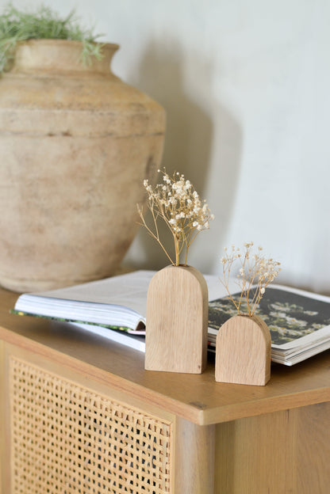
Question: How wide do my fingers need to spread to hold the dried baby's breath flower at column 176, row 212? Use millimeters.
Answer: Maybe 78 millimeters.

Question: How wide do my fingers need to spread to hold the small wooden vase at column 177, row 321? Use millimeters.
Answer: Maybe 69 millimeters.

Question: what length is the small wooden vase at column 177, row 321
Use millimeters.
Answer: I'd guess 120 millimeters.

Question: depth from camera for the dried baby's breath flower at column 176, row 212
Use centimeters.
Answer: Its depth is about 108.2 centimeters.

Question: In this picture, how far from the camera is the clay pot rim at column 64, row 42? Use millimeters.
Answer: It's about 1379 millimeters away.

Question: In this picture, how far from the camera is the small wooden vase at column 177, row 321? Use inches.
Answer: I'd say 41.5 inches.

